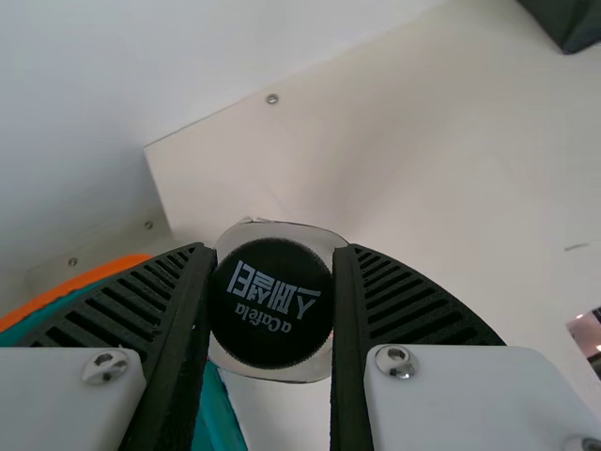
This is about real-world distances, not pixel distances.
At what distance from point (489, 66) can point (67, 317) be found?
1.545 feet

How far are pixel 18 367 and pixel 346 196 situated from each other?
35.0 centimetres

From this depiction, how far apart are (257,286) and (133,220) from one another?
52.5cm

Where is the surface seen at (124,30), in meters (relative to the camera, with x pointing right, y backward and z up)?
(-0.153, -0.316, 0.165)

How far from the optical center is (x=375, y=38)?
44.6 cm

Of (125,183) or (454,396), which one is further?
(125,183)

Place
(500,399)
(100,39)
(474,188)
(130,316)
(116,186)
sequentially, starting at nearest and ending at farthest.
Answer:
1. (500,399)
2. (130,316)
3. (100,39)
4. (474,188)
5. (116,186)

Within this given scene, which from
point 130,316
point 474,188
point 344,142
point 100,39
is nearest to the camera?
point 130,316

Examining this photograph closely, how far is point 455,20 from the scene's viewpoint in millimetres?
438

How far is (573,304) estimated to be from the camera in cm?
33.5

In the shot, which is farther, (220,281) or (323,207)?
(323,207)

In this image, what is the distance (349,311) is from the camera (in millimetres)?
90

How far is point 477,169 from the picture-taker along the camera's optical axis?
1.258 feet

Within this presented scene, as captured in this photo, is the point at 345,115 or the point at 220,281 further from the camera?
the point at 345,115

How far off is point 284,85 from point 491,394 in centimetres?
43.4

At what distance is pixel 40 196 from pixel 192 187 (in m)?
0.194

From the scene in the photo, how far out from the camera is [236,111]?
0.445 metres

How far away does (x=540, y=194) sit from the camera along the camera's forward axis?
36.7 cm

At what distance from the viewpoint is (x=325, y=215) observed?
1.291 ft

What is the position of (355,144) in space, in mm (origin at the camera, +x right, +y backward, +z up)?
(62, -411, 85)

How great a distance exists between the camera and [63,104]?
1.153ft

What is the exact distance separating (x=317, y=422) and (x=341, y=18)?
417 millimetres

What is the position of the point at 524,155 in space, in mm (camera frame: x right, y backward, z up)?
(234, -380, 67)
